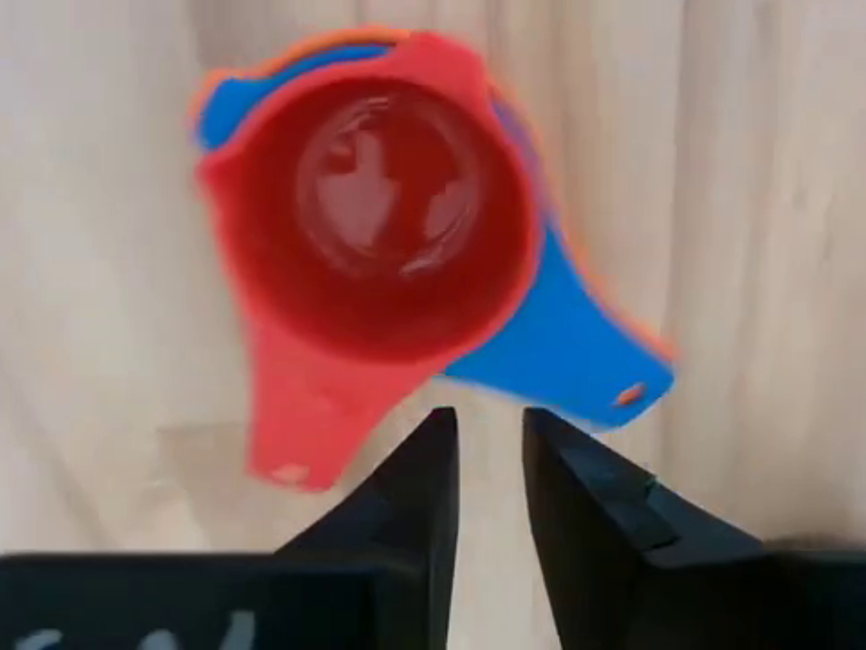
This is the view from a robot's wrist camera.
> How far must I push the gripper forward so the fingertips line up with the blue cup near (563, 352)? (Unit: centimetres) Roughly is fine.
6 centimeters.
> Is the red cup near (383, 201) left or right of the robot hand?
Left.
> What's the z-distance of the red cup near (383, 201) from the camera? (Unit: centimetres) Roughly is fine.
18 centimeters.
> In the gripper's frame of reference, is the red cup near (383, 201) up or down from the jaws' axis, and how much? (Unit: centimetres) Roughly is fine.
Up 3 centimeters.
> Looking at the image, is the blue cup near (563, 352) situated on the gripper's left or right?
Right.
